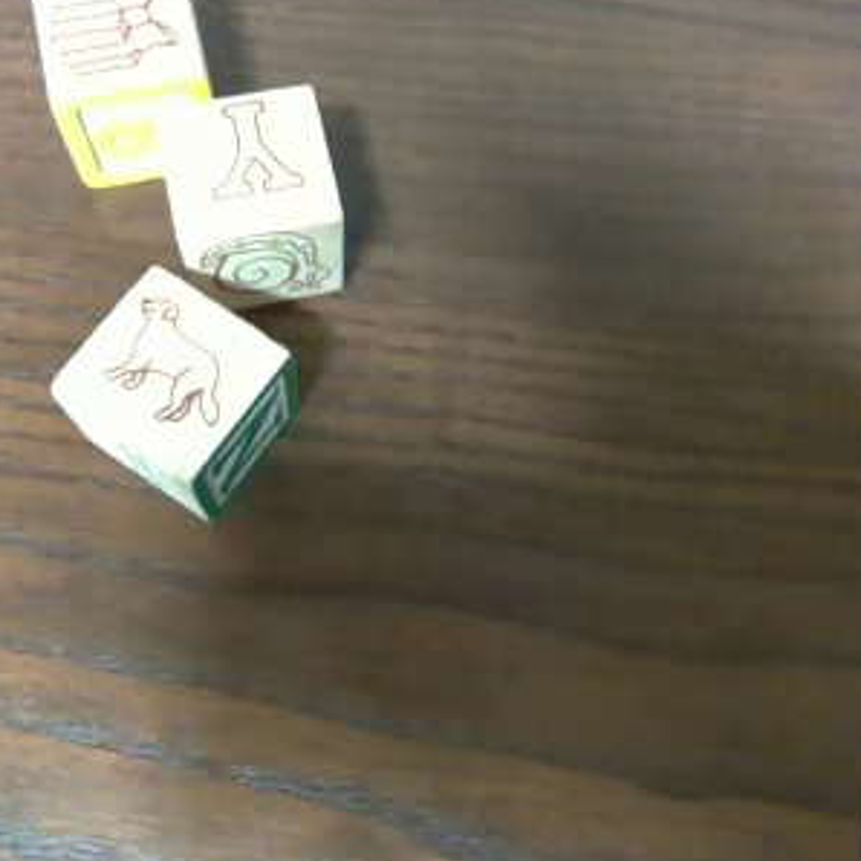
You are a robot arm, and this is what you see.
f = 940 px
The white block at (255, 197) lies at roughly 0.167 meters from the camera.
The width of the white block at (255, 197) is 0.029 meters.
